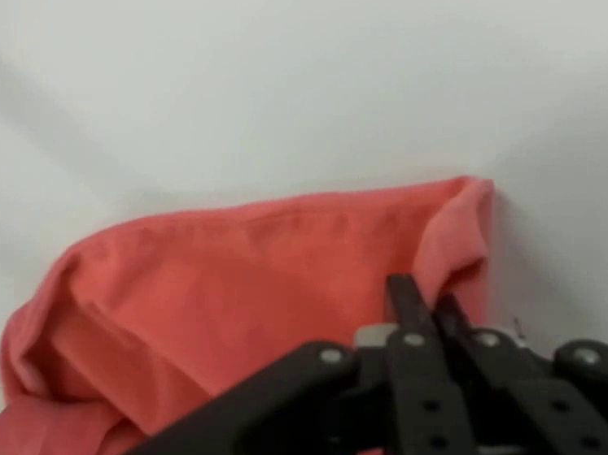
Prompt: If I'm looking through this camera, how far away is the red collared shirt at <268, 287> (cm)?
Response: 21.1 centimeters

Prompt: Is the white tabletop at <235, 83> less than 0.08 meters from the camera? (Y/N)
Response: N

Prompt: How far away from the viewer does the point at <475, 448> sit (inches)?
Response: 3.5 inches

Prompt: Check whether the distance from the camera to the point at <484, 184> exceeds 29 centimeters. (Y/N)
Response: N

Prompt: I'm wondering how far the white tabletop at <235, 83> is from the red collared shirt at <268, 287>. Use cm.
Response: 7.1 centimeters

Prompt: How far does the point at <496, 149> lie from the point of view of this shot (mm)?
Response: 181 millimeters

